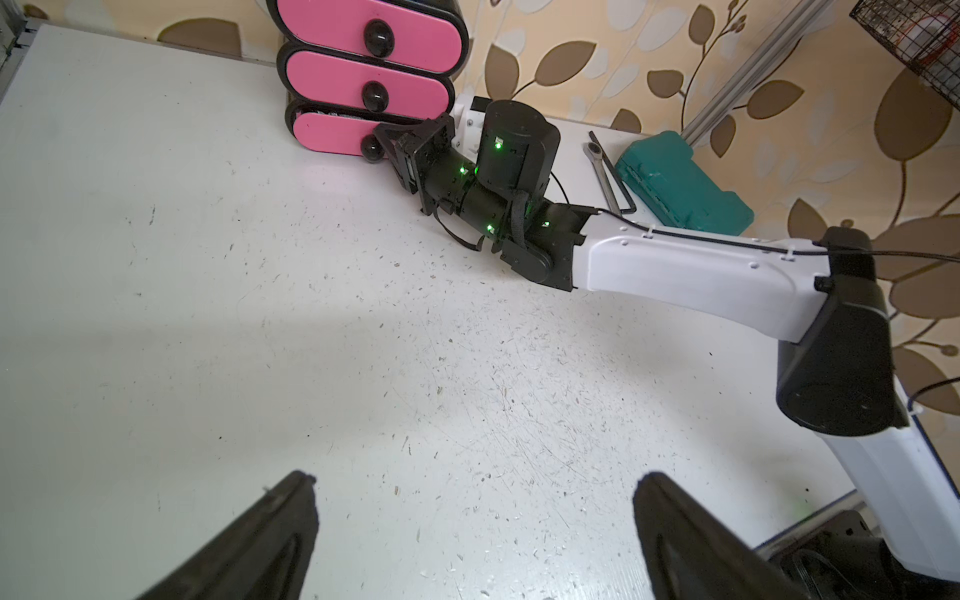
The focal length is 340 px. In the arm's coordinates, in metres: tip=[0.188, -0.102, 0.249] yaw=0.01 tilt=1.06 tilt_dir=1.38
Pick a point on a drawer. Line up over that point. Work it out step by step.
Drawer: pixel (405, 32)
Spot straight below the gripper: (383, 508)
Gap right in the image ≈ -0.054 m (measured parallel to the ground, though from here the point appears right of the landing spot)
Gap up in the image ≈ 0.395 m
Image right, in the arm's axes = (cos(yaw), sin(yaw)) = (cos(0.01), sin(0.01)) = (1.000, 0.010)
Image up, in the arm's axes = (-sin(yaw), cos(yaw)) = (-0.010, 1.000)
Move = gap right × image right + gap up × image up = -0.054 × (1.000, 0.010) + 0.395 × (-0.010, 1.000) = (-0.058, 0.394) m
New position = tip + move = (0.188, -0.102) + (-0.058, 0.394) = (0.130, 0.292) m
Distance to move = √((-0.058)² + 0.394²) = 0.398 m
Lined up before moving (within 0.02 m)? 0.398 ≥ 0.02, so no
